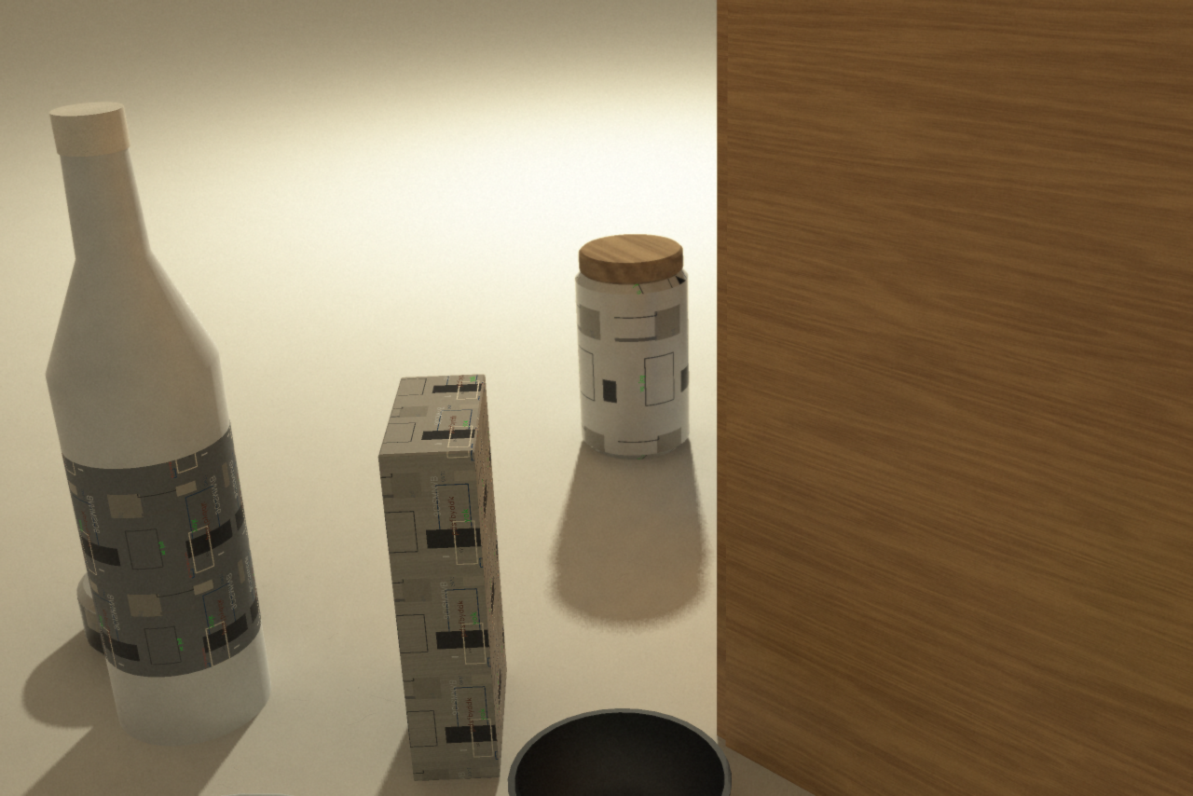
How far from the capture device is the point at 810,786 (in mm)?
600

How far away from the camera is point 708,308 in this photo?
3.955ft

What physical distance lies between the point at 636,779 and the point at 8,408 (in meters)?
0.673

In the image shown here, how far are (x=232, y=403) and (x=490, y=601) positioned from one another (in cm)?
50.2

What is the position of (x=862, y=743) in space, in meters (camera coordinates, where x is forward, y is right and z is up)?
(0.569, 0.113, -0.147)

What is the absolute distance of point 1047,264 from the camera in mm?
440

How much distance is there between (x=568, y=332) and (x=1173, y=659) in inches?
29.80

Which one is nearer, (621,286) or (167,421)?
(167,421)

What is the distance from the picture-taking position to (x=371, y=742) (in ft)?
2.121

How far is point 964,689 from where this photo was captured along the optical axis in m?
0.520

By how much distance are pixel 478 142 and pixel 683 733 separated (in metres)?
1.395

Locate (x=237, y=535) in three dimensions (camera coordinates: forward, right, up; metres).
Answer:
(0.638, -0.171, -0.066)

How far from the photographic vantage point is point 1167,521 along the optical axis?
0.438 m

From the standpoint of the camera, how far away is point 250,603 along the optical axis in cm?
65.5

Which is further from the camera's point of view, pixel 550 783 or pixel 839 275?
pixel 550 783

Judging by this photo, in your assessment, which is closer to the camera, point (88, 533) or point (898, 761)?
point (898, 761)

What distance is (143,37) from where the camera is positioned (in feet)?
9.887

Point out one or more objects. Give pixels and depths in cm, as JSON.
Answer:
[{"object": "jar", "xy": [633, 345], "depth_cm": 88.4}, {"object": "bottle", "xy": [150, 460], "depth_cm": 59.1}]
